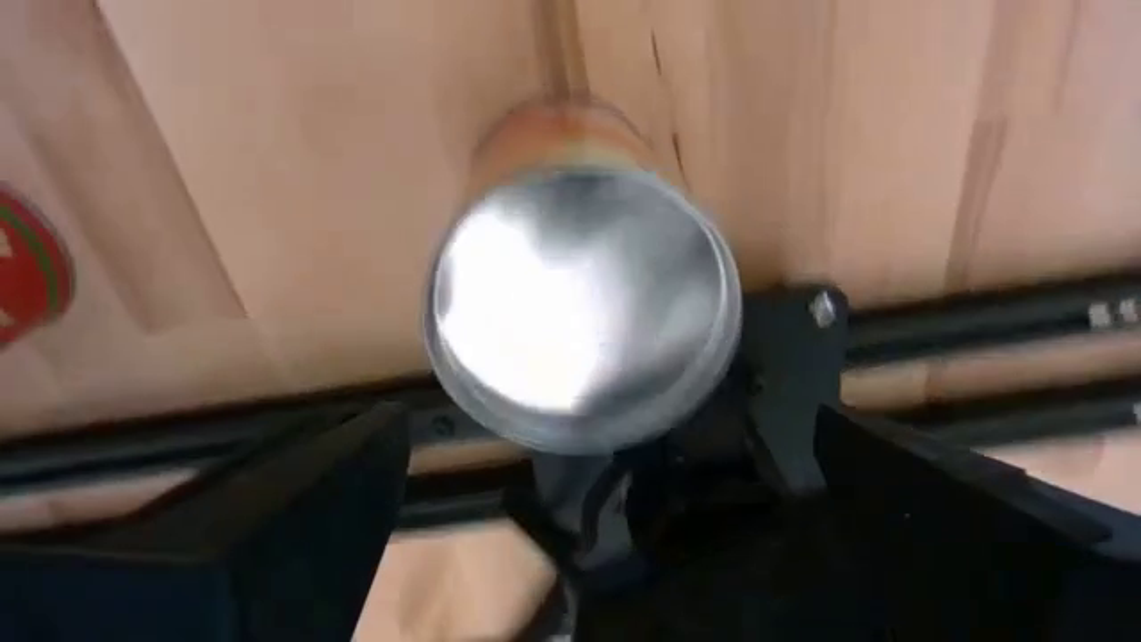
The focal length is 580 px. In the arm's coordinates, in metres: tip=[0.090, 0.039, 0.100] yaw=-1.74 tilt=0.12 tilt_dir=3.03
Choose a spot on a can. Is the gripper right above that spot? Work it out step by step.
Can: pixel (38, 275)
Spot straight below the gripper: (591, 228)
Offset right in the picture ≈ -0.196 m
Offset up in the picture ≈ -0.012 m
Picture right, in the arm's axes = (cos(yaw), sin(yaw)) = (cos(-1.74), sin(-1.74)) = (-0.168, -0.986)
Picture up, in the arm's axes = (-sin(yaw), cos(yaw)) = (0.986, -0.168)
Move = offset right × picture right + offset up × picture up = -0.196 × (-0.168, -0.986) + (-0.012) × (0.986, -0.168) = (0.021, 0.195) m
Goal = tip + move = (0.090, 0.039) + (0.021, 0.195) = (0.111, 0.234) m
Length of the move = √(0.021² + 0.195²) = 0.196 m
Lined up (within 0.02 m)? 0.196 ≥ 0.02, so no
